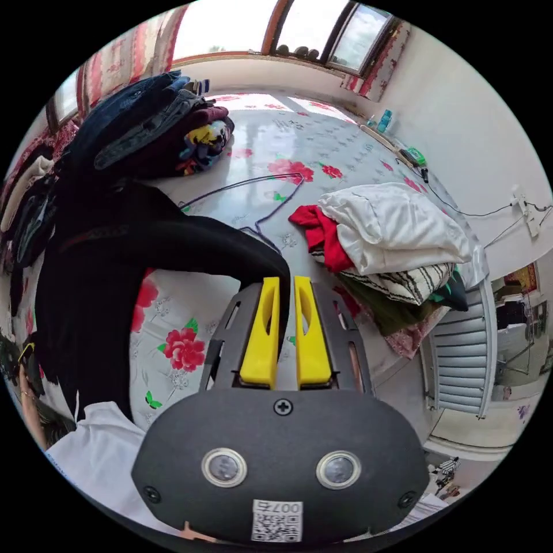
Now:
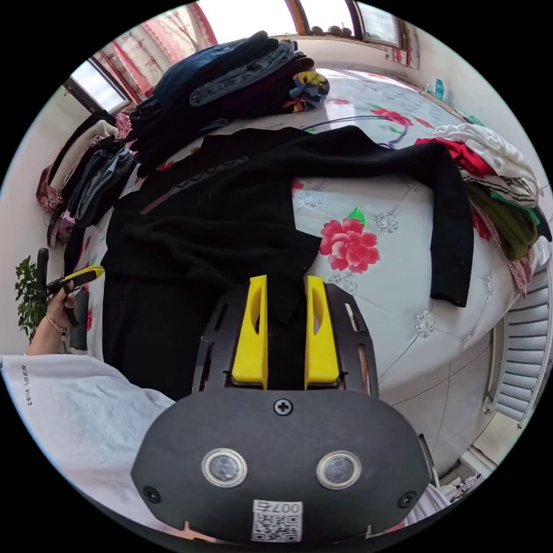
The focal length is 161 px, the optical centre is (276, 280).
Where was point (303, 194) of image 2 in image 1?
[157, 303]
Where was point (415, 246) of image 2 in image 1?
hidden
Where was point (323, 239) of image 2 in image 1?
[167, 345]
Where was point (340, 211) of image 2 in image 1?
[180, 321]
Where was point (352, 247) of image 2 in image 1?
[186, 353]
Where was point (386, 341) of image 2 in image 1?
hidden
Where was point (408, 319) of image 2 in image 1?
hidden
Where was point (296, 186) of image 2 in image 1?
[153, 294]
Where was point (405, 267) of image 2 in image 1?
hidden
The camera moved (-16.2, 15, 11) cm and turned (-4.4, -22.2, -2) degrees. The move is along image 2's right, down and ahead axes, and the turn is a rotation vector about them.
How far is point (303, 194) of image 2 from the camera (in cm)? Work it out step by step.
Match in image 1: (157, 303)
Lens distortion: too large to triangulate
Depth by eye: about 23.1 cm
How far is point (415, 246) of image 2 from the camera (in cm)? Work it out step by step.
Match in image 1: hidden, so can't triangulate
Depth by eye: about 17.6 cm
